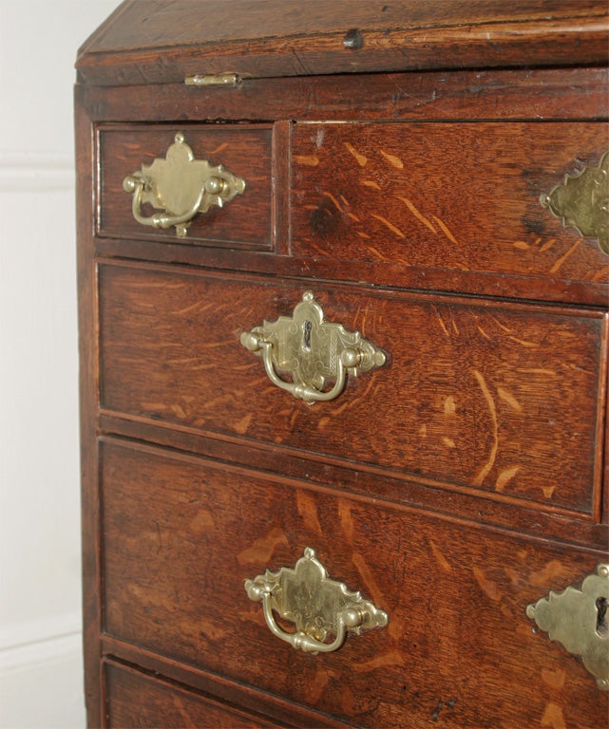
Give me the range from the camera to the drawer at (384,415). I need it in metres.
1.16 m.

